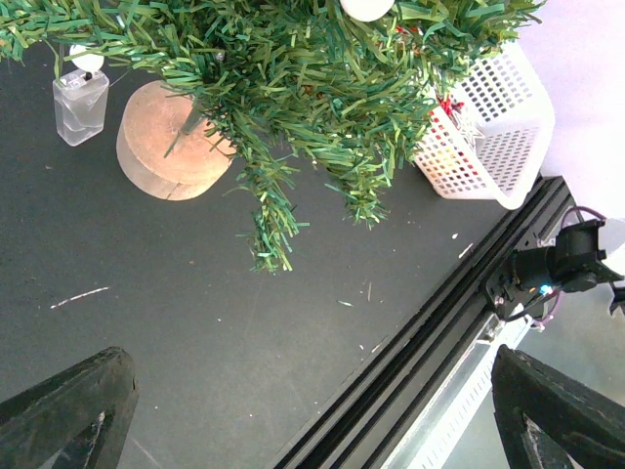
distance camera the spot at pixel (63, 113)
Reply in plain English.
From the viewpoint of this photo, the spot at pixel (63, 113) is 276 mm away.

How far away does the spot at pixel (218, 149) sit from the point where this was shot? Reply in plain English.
The spot at pixel (218, 149) sits 332 mm from the camera.

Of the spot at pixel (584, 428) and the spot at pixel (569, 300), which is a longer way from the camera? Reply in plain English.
Between the spot at pixel (569, 300) and the spot at pixel (584, 428), the one that lies farther from the camera is the spot at pixel (569, 300).

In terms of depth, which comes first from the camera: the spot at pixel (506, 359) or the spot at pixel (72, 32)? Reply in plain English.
Of the spot at pixel (506, 359) and the spot at pixel (72, 32), the shallower in depth is the spot at pixel (506, 359).

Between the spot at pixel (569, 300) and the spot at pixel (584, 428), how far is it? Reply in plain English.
The spot at pixel (569, 300) lies at a distance from the spot at pixel (584, 428) of about 781 mm.

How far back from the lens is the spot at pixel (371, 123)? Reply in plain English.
The spot at pixel (371, 123) lies at roughly 172 mm from the camera.

